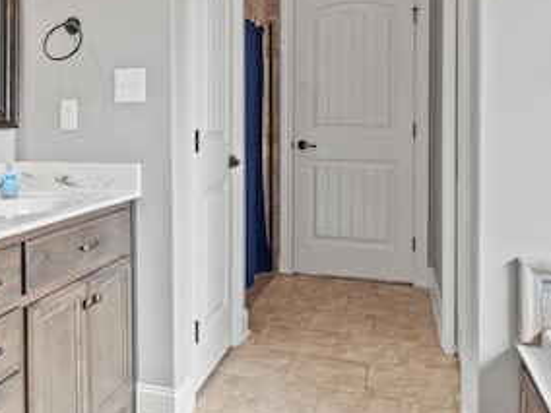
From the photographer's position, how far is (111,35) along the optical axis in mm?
2197

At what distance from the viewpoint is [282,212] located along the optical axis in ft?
14.8

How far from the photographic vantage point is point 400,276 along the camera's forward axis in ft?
14.5

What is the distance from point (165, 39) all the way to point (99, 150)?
0.49m

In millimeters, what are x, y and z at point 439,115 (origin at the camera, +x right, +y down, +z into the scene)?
(875, -516, 3602)

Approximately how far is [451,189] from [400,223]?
3.74 feet

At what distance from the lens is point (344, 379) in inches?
114

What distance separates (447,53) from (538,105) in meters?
1.32

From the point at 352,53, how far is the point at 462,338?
7.66ft

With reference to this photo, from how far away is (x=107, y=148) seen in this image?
89.4 inches

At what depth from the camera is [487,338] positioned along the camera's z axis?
2.15 m

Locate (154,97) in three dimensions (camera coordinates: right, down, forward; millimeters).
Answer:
(-445, -397, 2203)

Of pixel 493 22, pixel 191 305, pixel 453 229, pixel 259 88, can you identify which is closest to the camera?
pixel 493 22

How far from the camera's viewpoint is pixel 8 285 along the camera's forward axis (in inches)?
61.6

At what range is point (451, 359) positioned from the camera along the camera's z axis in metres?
3.19

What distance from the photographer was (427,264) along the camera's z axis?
14.4ft

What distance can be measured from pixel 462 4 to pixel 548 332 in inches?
43.8

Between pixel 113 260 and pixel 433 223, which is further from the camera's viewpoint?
pixel 433 223

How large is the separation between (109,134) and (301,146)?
2.32 meters

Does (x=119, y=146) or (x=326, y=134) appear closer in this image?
(x=119, y=146)

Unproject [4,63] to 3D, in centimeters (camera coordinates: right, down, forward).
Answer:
(-103, -54, 219)

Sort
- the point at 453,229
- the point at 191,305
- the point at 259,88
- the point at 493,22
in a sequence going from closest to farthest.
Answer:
the point at 493,22
the point at 191,305
the point at 453,229
the point at 259,88

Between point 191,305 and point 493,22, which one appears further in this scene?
point 191,305
